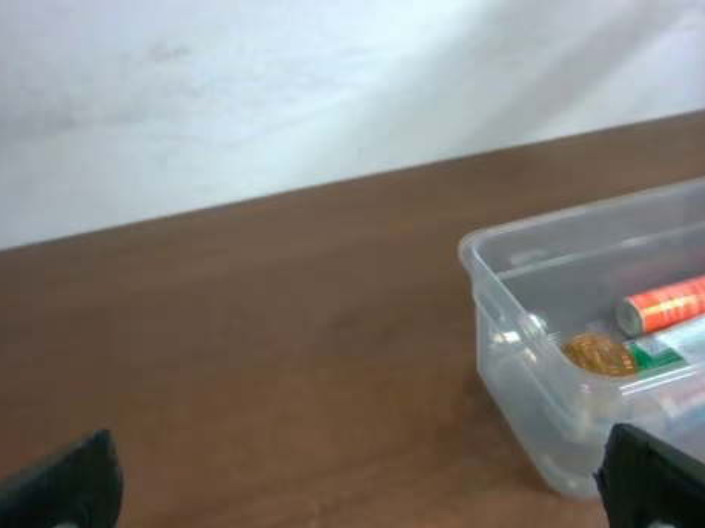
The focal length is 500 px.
**L/R offset to the container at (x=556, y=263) from the tips? I need it in m. Number only. Count right as positive.**
0.128

**Find the depth of the container. I need it in m. Number only.**
0.333

